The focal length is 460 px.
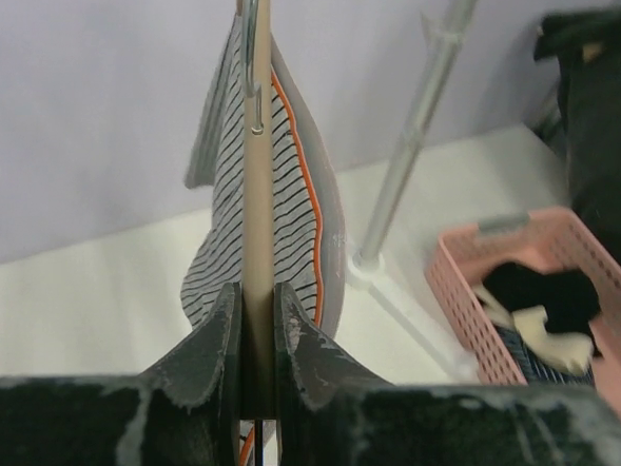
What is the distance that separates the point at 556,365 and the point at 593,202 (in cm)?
26.0

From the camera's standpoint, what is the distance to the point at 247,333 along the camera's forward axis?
0.329ft

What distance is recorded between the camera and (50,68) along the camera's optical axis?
16.58 inches

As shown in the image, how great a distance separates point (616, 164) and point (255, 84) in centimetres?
60.8

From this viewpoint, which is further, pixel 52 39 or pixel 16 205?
pixel 16 205

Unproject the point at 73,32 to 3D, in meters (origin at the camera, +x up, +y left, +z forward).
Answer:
(0.190, 0.224, 0.408)

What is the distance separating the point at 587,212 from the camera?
673 millimetres

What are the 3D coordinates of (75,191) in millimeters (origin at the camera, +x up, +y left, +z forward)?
(52, 293, 541)

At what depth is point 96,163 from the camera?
0.53 meters

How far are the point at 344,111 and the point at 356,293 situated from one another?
25.9 centimetres

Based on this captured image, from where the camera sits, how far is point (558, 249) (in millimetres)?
676

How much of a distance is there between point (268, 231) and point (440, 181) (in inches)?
26.63

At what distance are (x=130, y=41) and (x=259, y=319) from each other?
0.43 m

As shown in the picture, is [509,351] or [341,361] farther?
[509,351]

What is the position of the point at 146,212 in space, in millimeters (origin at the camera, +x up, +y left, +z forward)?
(29, 233, 624)

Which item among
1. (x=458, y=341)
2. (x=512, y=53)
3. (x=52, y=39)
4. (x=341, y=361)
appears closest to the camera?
(x=341, y=361)

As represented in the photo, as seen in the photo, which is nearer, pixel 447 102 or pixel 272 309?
pixel 272 309

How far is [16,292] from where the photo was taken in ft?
1.80

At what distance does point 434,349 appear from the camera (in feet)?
1.88

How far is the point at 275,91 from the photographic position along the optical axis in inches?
6.83

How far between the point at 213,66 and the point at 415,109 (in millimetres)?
236

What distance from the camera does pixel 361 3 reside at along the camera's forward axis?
0.54 metres

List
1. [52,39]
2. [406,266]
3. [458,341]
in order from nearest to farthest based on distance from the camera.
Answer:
[52,39] → [458,341] → [406,266]
